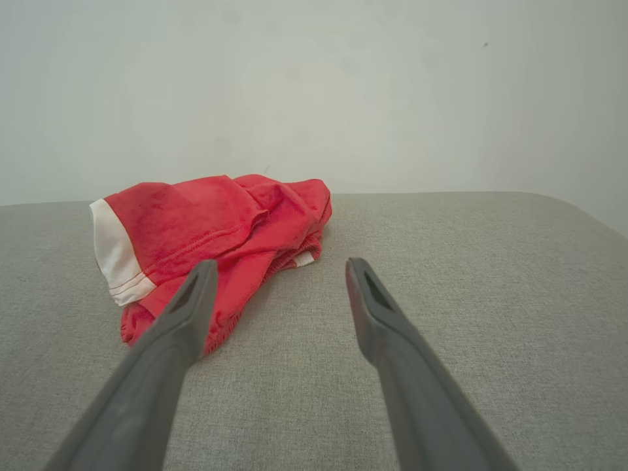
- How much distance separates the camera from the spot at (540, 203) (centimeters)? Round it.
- ~49cm
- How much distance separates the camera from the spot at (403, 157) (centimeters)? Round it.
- ~66cm
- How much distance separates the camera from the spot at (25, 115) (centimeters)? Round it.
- ~64cm
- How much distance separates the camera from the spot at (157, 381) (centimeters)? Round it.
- ~6cm
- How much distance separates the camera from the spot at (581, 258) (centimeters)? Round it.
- ~33cm
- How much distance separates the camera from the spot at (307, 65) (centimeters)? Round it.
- ~59cm
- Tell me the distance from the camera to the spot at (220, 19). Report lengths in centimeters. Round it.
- ~57cm
